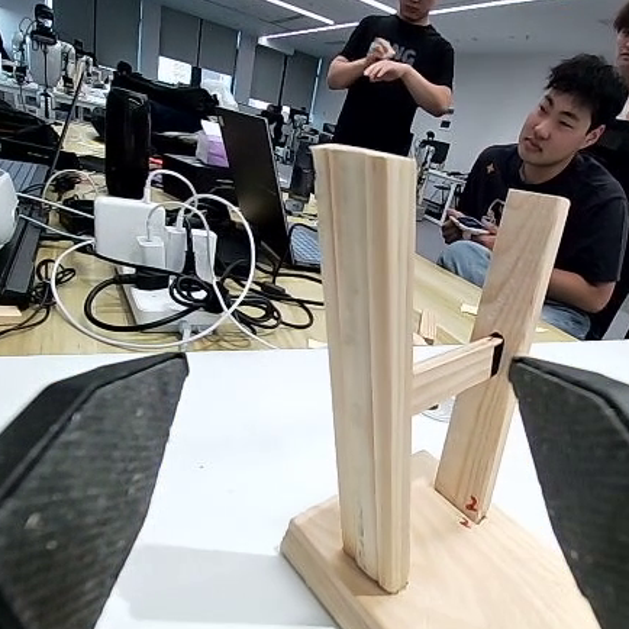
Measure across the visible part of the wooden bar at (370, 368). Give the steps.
Actual span ≈ 3.4 cm
Edge pixels: (331, 371), (412, 365)
Span in pixels = √((412 - 331)² + (371 - 365)²) = 81 px
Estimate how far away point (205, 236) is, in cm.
52.5
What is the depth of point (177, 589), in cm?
22.9
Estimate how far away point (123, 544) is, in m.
0.07
